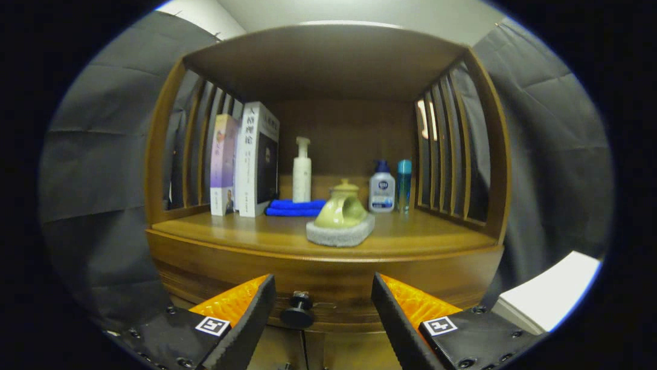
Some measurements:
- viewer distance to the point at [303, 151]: 0.472 metres
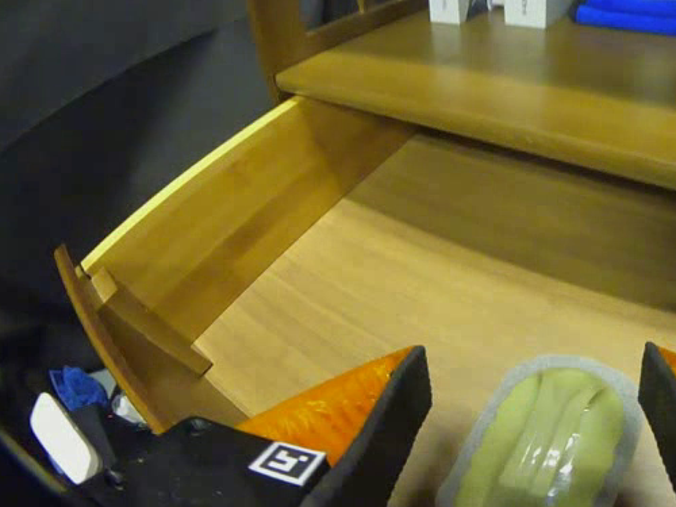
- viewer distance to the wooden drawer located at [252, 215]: 0.304 metres
